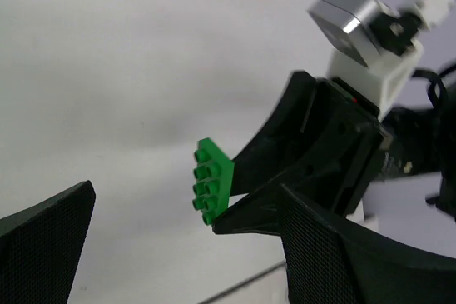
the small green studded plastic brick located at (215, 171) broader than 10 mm Yes
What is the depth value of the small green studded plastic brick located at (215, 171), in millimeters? Measured from the camera, the small green studded plastic brick located at (215, 171) is 211 mm away.
